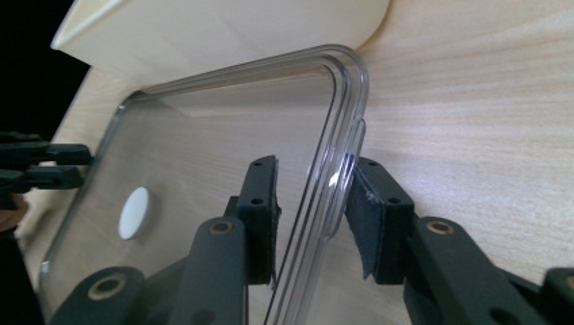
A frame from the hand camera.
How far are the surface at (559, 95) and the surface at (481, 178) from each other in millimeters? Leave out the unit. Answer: 32
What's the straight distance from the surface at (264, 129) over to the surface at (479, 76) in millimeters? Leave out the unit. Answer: 99
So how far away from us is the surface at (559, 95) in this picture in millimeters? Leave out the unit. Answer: 87
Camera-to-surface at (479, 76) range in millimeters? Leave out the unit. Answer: 102
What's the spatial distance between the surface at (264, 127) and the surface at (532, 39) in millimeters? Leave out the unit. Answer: 115
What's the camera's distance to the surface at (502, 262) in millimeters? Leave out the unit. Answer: 80
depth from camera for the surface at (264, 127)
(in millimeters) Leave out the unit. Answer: 161
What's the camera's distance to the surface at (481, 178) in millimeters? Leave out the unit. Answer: 91
